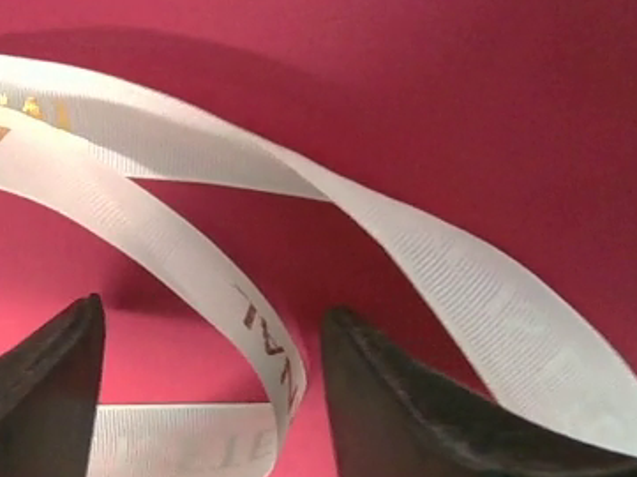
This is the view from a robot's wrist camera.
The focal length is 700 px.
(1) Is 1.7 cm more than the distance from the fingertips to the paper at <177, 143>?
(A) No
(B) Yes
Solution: A
